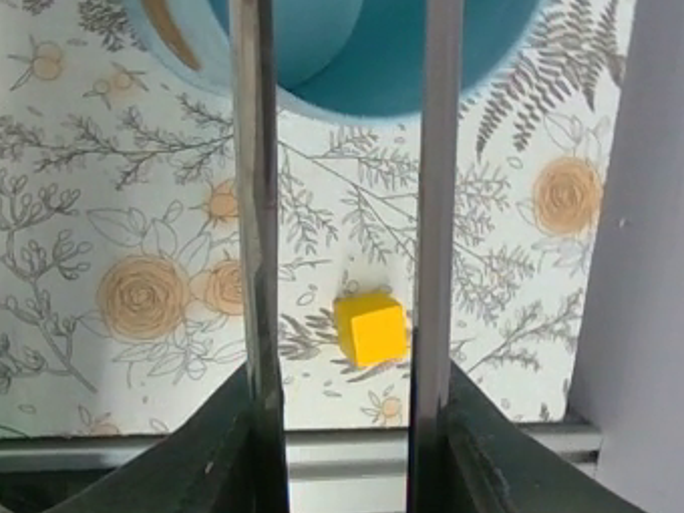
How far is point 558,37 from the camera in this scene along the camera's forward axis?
42.1 centimetres

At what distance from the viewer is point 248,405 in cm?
11.5

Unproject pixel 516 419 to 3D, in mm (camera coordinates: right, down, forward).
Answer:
(93, 87, 464)

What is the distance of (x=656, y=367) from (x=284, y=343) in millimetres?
195

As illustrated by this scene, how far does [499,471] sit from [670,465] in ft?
1.272

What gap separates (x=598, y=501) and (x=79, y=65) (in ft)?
1.039

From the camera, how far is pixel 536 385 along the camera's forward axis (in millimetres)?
463

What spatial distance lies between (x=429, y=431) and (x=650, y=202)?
1.217ft

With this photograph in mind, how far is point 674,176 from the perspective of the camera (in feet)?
1.432

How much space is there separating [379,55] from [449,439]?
26.7cm

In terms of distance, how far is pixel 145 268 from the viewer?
0.379 metres

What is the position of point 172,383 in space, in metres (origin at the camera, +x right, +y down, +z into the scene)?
(-0.077, 0.057, 0.395)

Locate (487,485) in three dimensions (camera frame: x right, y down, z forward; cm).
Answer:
(1.5, 2.3, 8.7)

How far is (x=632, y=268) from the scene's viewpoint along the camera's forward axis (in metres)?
0.459

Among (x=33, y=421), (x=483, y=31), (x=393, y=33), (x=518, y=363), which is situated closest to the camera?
(x=483, y=31)

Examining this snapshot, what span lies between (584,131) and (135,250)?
0.228 meters

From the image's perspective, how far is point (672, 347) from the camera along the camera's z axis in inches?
17.28

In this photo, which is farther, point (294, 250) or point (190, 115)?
point (294, 250)

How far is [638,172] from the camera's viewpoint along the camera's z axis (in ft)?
1.478

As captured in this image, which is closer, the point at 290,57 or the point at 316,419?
the point at 290,57

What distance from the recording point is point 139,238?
0.375 metres

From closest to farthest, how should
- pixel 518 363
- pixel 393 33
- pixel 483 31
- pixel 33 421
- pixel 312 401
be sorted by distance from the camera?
pixel 483 31
pixel 393 33
pixel 33 421
pixel 312 401
pixel 518 363

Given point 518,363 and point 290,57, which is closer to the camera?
point 290,57
